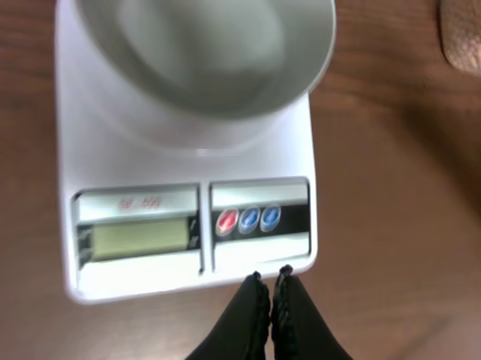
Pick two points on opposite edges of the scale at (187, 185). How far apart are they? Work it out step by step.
Actual size: about 15.1 cm
Opposite edges: (59, 152), (311, 145)
Apparent size = sqrt((311 - 59)^2 + (152 - 145)^2) = 252 px
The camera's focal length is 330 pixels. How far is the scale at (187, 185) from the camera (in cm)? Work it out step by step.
Depth = focal length * actual size / apparent size = 330 * 15.1 / 252 = 19.8 cm
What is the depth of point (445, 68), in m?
0.304
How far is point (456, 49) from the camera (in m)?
0.285
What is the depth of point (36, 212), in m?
0.188
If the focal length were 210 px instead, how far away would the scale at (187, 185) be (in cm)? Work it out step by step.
Depth = focal length * actual size / apparent size = 210 * 15.1 / 252 = 12.6 cm
